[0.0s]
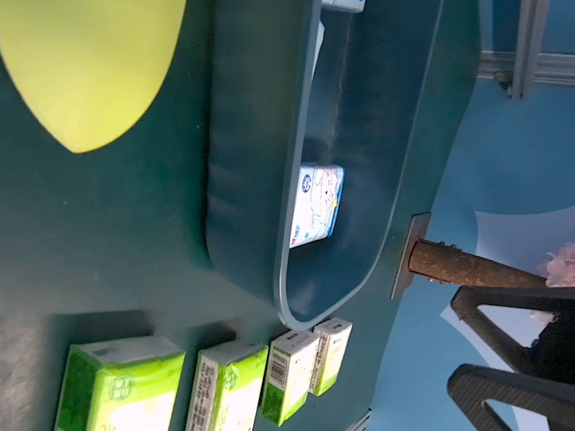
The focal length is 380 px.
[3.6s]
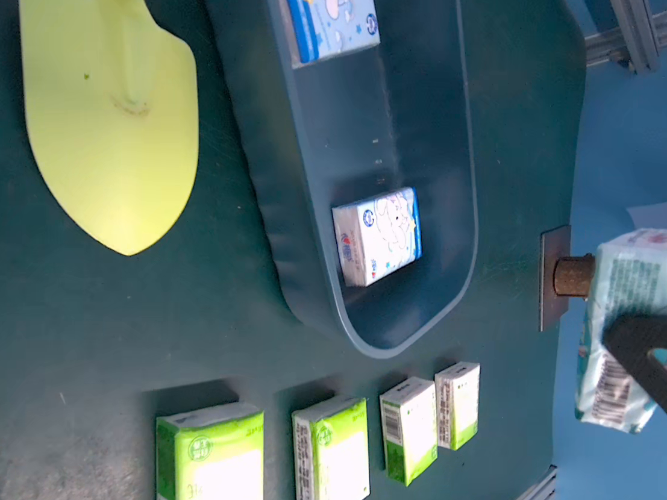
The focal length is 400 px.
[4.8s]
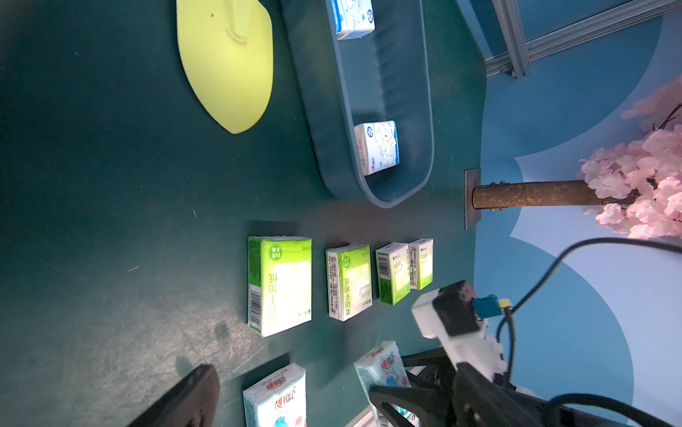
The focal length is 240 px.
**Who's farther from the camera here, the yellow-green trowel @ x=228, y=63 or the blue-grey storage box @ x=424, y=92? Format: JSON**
{"estimate": "blue-grey storage box"}

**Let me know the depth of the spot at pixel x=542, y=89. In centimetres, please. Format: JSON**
{"estimate_cm": 67.5}

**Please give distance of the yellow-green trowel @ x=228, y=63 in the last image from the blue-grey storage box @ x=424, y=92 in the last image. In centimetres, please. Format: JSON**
{"estimate_cm": 21.5}

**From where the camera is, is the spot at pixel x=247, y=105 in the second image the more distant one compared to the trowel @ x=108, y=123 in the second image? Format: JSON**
{"estimate": true}

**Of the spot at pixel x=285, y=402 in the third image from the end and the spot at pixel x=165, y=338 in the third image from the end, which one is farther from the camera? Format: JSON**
{"estimate": "spot at pixel x=285, y=402 in the third image from the end"}

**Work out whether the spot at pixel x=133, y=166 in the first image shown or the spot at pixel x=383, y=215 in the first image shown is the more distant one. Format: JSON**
{"estimate": "spot at pixel x=383, y=215 in the first image shown"}

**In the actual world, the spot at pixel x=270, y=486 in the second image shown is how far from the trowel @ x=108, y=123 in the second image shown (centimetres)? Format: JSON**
{"estimate_cm": 21.7}

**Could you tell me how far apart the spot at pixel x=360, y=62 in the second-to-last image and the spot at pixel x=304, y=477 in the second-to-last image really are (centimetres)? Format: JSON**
{"estimate_cm": 27.2}

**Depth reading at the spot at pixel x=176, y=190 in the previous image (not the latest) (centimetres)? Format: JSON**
{"estimate_cm": 21.2}

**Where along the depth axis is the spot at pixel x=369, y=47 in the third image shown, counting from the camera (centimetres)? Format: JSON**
{"estimate_cm": 29.3}

